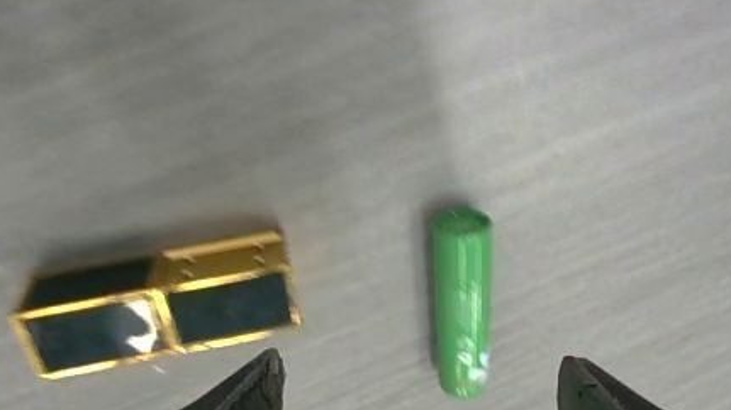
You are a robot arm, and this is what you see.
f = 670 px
> Which way should the wrist camera pan, right or left, to push the gold-black lipstick out of the image soonest?
(1) right
(2) left
1
> Sweeping sideways from the photo's centre, which direction gets you to the gold-black lipstick before you hit the edge, left or right?
(1) right
(2) left
2
